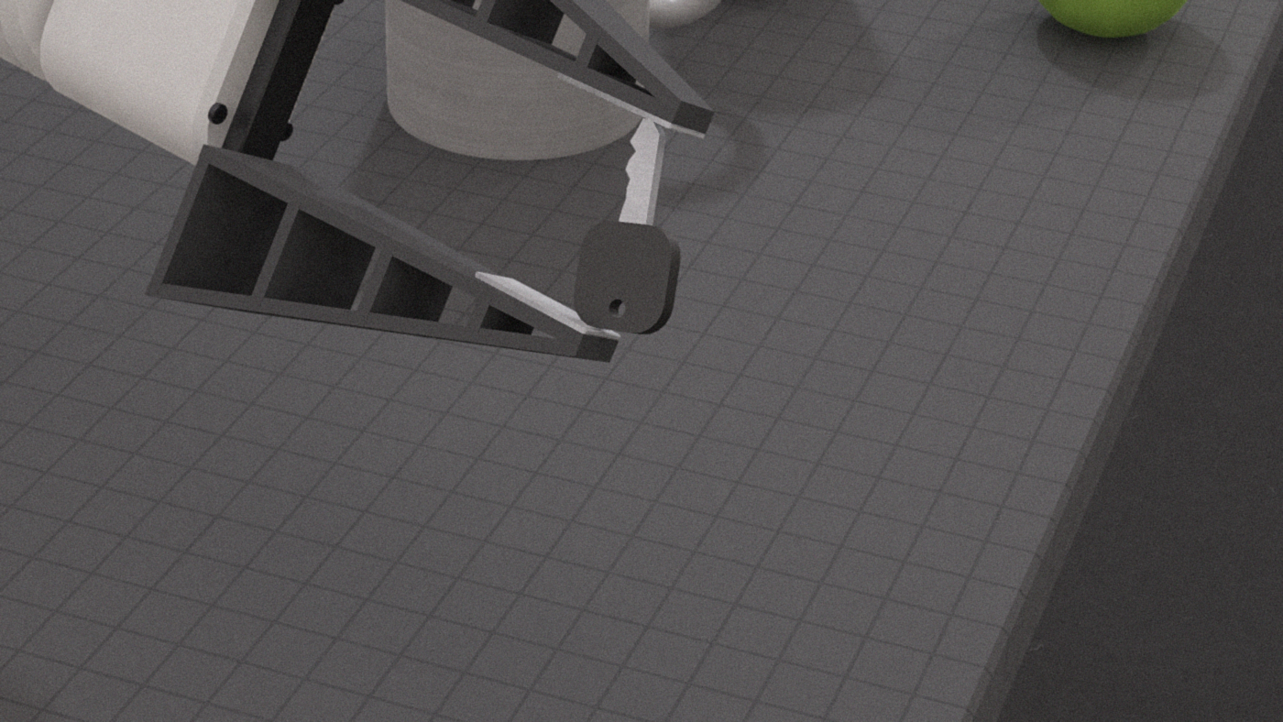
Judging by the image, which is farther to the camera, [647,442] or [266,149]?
[647,442]

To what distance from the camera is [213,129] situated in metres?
0.611

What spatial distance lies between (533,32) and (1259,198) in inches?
88.81

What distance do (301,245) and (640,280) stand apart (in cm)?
8.4

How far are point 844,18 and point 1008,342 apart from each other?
8.61 inches

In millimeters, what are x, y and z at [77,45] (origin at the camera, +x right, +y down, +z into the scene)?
(-131, -73, 629)

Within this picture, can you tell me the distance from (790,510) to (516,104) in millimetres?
206

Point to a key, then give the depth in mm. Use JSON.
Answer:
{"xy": [630, 252], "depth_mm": 558}

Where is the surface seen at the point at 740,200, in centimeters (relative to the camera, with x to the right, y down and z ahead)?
(3.1, -5.0, 83.8)

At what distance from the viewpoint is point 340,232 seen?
603mm

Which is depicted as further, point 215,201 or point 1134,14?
point 1134,14

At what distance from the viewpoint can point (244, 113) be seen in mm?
612

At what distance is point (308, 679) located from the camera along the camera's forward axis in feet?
2.075

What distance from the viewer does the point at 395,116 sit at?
0.876 meters

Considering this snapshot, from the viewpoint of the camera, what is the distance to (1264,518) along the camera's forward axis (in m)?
2.262

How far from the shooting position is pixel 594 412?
0.733 m

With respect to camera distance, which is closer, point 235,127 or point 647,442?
point 235,127

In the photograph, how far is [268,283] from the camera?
59.1cm
